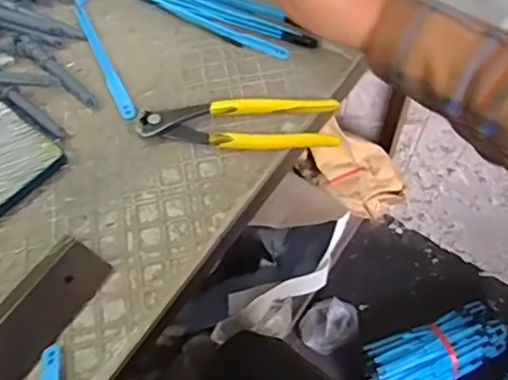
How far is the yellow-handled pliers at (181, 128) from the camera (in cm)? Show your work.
Edge pixels: (140, 136), (337, 136)
True size across the line of sight ≈ 16.7 cm
Size in pixels = 337 - 140 = 197 px
Focal length ≈ 570 px
Depth = focal length · true size / size in pixels = 570 · 16.7 / 197 = 48.3 cm
